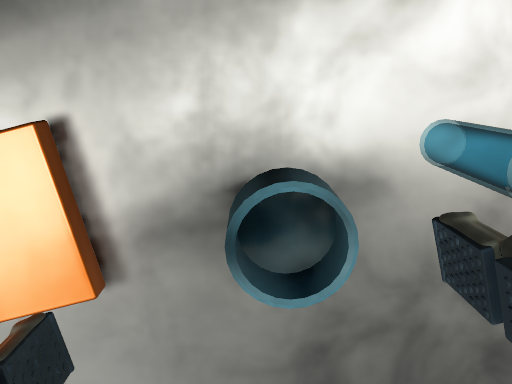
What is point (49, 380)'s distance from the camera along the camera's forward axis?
153mm

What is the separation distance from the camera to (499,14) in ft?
0.784

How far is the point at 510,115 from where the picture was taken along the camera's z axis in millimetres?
251

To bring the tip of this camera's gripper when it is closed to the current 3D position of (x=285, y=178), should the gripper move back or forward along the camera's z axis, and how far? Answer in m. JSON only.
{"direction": "forward", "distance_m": 0.060}

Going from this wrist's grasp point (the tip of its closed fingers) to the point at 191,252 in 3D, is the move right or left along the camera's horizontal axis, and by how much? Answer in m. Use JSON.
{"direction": "left", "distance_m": 0.034}

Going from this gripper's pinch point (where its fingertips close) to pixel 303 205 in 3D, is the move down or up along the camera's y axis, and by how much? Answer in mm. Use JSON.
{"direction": "up", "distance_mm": 30}

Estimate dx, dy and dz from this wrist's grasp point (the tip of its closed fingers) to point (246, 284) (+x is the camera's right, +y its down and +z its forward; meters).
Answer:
(-0.002, 0.009, 0.062)

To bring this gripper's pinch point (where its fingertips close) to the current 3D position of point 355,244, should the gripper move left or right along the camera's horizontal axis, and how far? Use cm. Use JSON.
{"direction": "right", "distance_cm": 5.2}

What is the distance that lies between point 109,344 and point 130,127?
13.2 centimetres

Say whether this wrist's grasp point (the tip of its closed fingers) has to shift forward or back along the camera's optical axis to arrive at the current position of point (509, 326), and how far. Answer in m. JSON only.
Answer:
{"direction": "back", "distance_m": 0.045}

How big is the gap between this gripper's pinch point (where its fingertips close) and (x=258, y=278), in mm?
79

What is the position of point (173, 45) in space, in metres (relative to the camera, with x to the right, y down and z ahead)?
(-0.043, -0.076, 0.240)

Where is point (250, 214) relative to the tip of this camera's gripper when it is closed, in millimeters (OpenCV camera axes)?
(0, -25, 90)

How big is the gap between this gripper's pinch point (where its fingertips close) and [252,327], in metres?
0.119

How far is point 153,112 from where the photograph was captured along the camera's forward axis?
0.812 feet

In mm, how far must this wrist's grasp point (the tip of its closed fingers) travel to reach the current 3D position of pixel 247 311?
113

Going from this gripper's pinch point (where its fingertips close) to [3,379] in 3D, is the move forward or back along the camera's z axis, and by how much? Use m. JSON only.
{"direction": "back", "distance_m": 0.032}

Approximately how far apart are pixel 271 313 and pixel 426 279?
0.094 metres

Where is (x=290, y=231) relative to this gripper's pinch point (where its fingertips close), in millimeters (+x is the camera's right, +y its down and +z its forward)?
(23, -15, 92)

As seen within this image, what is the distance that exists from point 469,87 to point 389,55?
4.7cm
